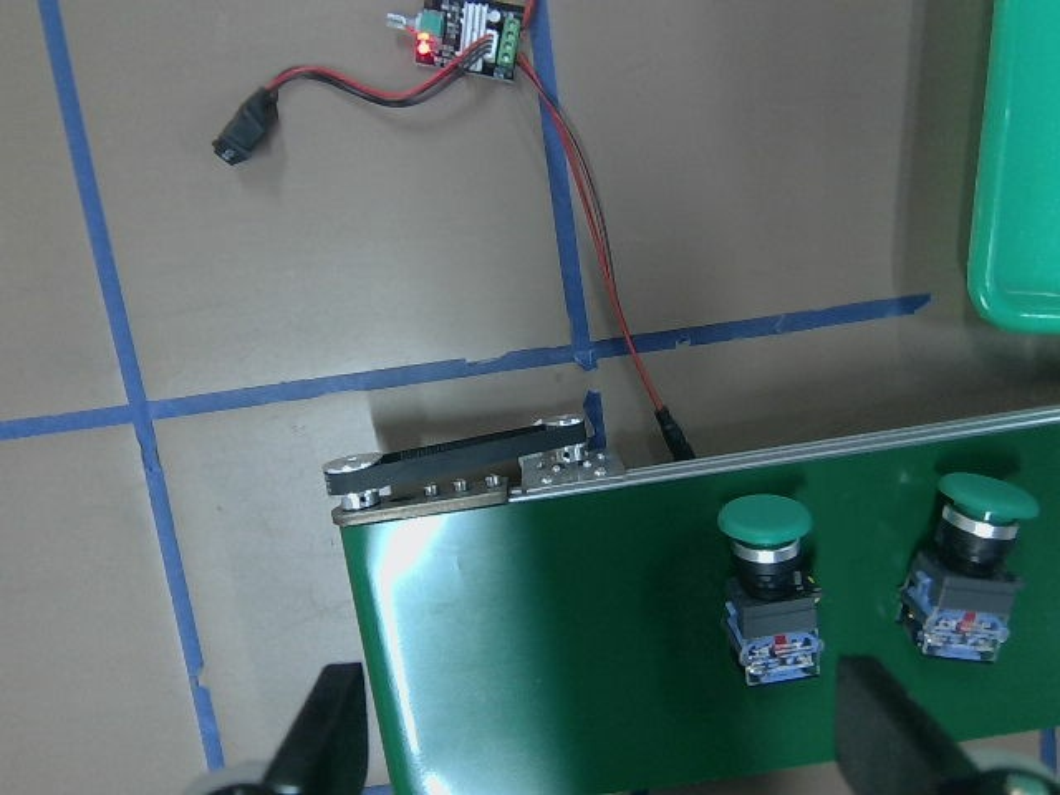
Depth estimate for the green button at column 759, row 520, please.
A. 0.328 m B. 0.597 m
A

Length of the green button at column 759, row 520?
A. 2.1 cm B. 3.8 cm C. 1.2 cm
B

